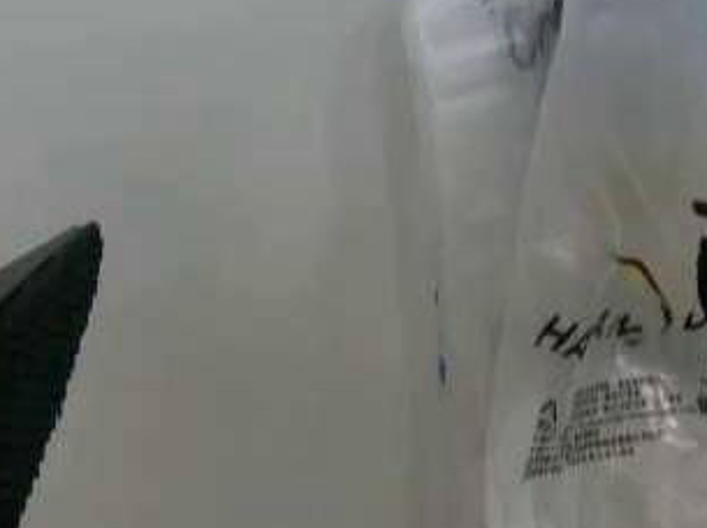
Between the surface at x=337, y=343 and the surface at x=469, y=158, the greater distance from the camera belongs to the surface at x=337, y=343.
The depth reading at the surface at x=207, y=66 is 50.2 cm.
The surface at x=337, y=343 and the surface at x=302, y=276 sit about 4.7 cm from each other.
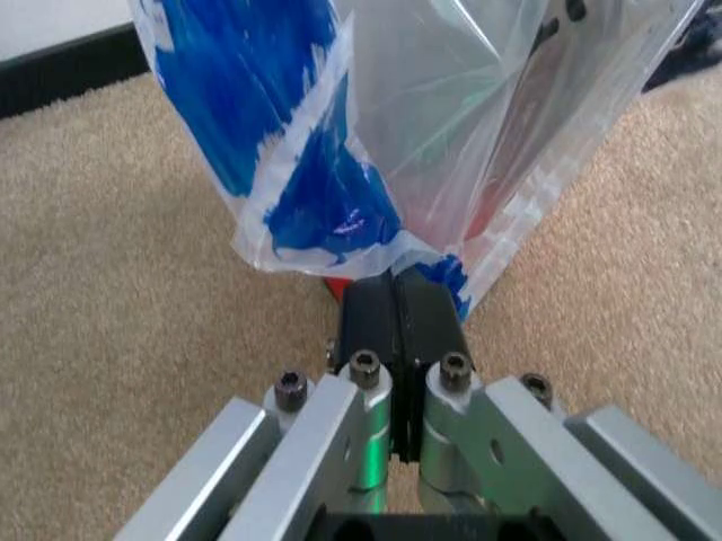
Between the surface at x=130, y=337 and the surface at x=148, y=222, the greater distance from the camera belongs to the surface at x=148, y=222.
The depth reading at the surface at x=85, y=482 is 29.1 cm.
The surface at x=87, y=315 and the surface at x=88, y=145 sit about 18.6 cm from each other.
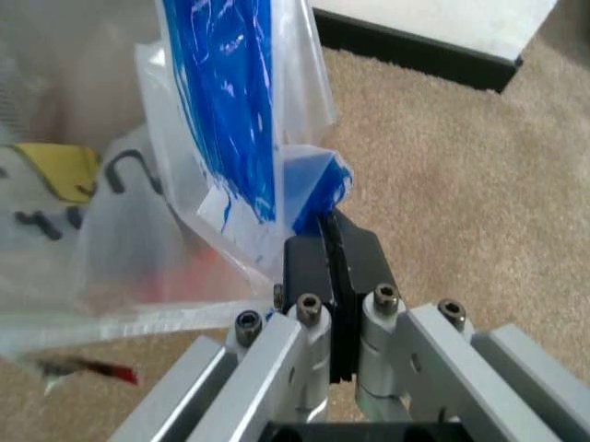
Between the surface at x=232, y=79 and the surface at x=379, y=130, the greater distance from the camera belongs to the surface at x=379, y=130.
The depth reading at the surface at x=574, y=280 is 44.2 cm.
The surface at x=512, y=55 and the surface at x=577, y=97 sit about 18.4 cm from each other.
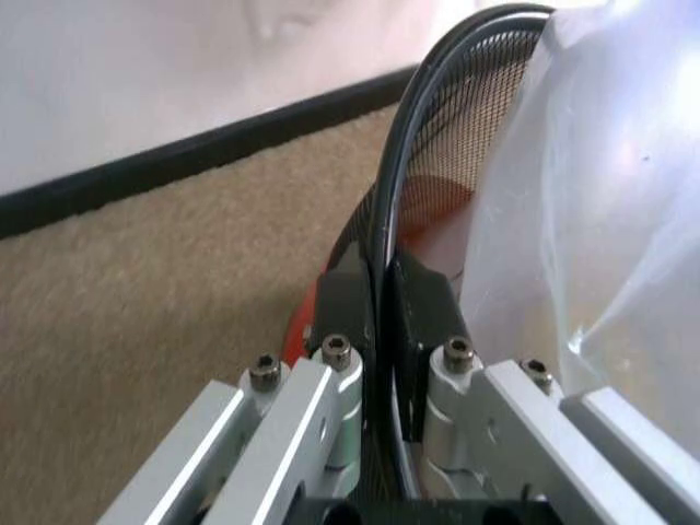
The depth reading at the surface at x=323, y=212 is 46.8 cm.
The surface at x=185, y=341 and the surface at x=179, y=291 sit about 4.5 cm from each other.
